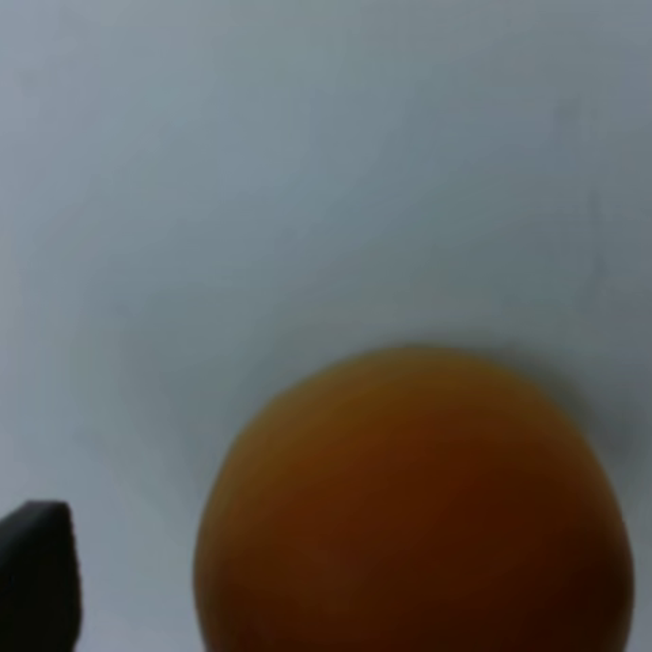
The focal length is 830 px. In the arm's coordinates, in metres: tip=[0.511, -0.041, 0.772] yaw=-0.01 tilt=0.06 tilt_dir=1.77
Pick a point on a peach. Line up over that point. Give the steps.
Peach: pixel (413, 503)
Going straight down, the gripper lands at: (380, 526)
Error right in the picture: about 0.005 m
Error up in the picture: about 0.002 m
Picture right, in the arm's axes = (cos(yaw), sin(yaw)) = (cos(-0.01), sin(-0.01)) = (1.000, -0.010)
Picture up, in the arm's axes = (-sin(yaw), cos(yaw)) = (0.010, 1.000)
Move = error right * picture right + error up * picture up = 0.005 * (1.000, -0.010) + 0.002 * (0.010, 1.000) = (0.005, 0.002) m
Goal = tip + move = (0.511, -0.041) + (0.005, 0.002) = (0.516, -0.039) m
Distance to move = sqrt(0.005^2 + 0.002^2) = 0.005 m
Lined up before the move (within 0.02 m)? 0.005 < 0.02, so yes
